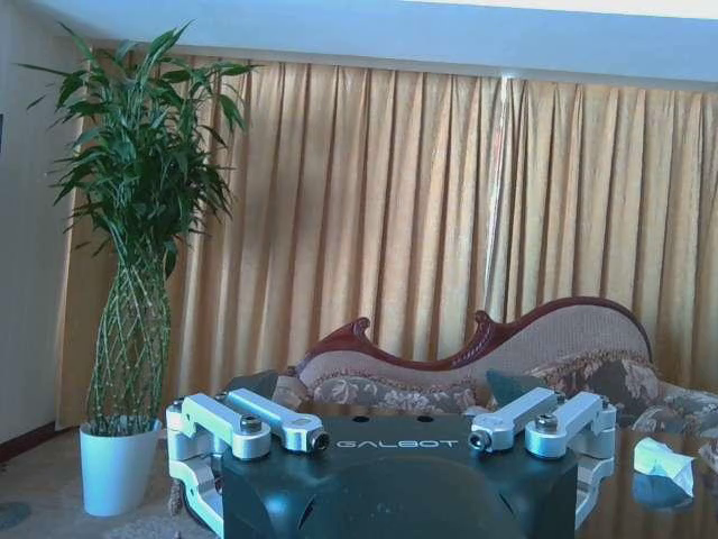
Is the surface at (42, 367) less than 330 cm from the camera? Yes.
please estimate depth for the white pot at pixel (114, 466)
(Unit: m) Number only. 1.842
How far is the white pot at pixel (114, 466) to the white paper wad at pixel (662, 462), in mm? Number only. 1974
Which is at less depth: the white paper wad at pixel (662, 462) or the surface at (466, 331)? white paper wad at pixel (662, 462)
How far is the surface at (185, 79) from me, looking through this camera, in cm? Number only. 207.4
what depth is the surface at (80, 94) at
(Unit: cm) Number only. 232.5
